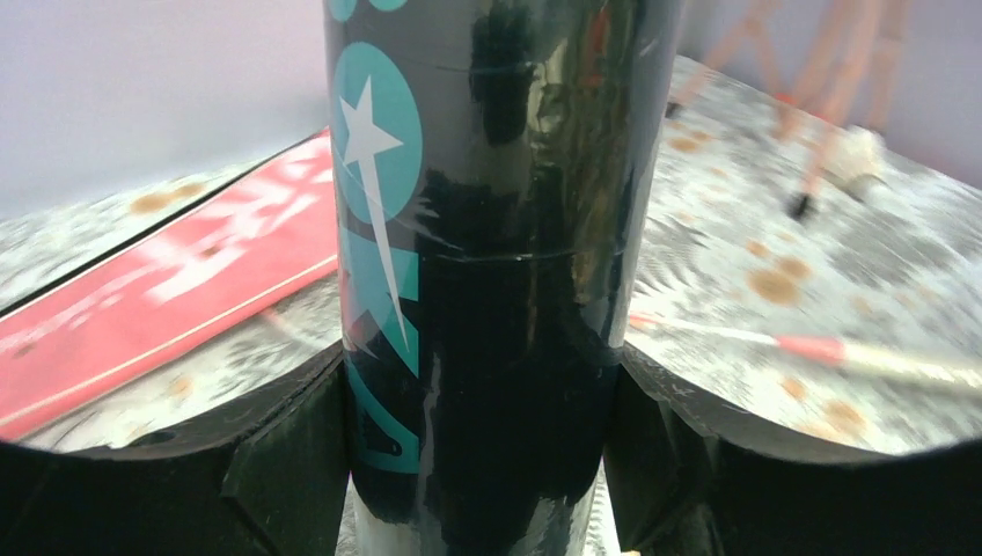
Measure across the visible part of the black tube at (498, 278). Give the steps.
True size ≈ 5.6 cm
Edges: (341, 278), (632, 278)
Apparent size = 632 - 341 = 291 px
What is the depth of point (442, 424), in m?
0.093
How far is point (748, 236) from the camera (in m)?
0.528
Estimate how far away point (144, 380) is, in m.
0.379
